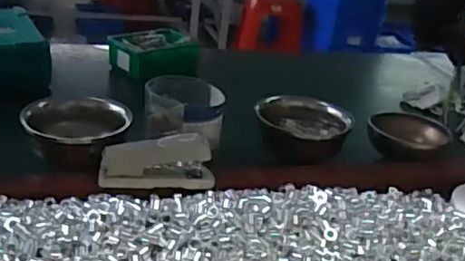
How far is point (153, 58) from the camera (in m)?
0.989
